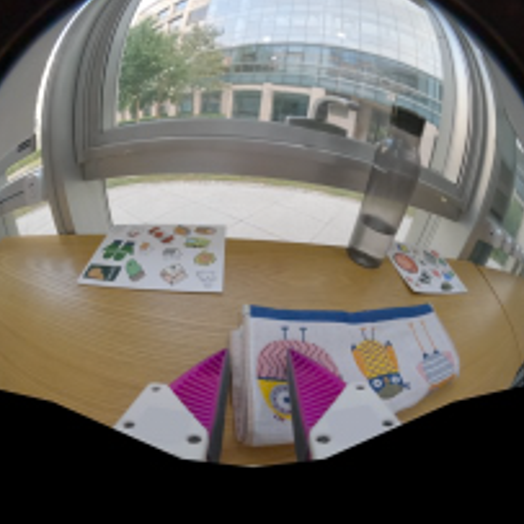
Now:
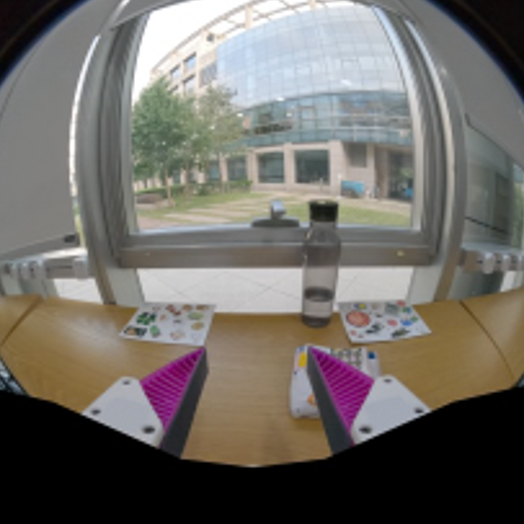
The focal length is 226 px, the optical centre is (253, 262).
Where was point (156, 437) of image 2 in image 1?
on the gripper
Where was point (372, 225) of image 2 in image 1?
hidden
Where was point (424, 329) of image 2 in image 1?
[462, 286]
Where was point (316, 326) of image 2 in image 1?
[366, 266]
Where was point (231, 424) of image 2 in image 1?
hidden
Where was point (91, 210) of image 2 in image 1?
[58, 100]
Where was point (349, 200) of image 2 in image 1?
hidden
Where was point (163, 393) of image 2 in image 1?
on the gripper
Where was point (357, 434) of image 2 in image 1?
on the gripper
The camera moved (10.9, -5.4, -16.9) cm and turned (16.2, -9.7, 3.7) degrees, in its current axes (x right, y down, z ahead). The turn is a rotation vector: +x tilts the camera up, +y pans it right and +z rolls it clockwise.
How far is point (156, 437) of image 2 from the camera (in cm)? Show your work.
Match in image 1: it moves with the camera, so can't triangulate
Depth by eye ≈ 5.7 cm
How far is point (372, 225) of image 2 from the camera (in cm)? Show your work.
Match in image 1: hidden, so can't triangulate
Depth by eye ≈ 51.9 cm
